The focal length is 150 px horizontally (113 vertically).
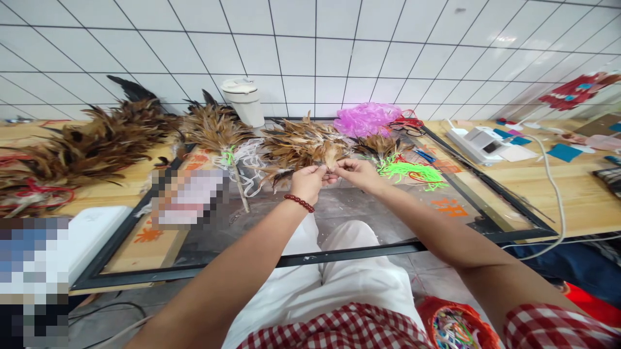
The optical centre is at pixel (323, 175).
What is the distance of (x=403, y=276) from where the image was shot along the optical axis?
1.386 ft

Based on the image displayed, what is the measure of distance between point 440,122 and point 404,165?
468mm

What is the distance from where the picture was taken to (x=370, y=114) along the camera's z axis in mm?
494

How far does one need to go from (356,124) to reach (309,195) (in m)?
0.34

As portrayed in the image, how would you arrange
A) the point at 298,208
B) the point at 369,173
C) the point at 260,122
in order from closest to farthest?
the point at 298,208
the point at 369,173
the point at 260,122

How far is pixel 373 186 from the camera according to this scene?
0.906 feet

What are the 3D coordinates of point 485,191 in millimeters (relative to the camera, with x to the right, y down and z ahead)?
(402, 52, 380)

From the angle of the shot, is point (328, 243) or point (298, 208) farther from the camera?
point (328, 243)

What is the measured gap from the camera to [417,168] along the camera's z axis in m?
0.40

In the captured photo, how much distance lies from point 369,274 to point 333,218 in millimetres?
716

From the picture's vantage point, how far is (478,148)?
1.512ft

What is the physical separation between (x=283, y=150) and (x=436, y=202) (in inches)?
52.72

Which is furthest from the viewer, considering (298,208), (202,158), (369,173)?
(202,158)

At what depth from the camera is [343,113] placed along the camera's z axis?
1.601 feet

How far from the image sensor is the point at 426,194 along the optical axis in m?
1.30

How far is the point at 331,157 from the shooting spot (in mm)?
312

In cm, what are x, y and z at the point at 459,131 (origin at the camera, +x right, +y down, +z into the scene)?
(47.6, -20.9, 53.6)

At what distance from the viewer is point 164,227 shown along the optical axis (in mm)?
271

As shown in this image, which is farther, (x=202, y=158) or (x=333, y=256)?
(x=202, y=158)

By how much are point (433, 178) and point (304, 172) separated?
1.069ft

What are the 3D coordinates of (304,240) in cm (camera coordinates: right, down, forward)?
(-5.3, 24.6, 44.3)

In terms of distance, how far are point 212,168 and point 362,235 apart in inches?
20.57
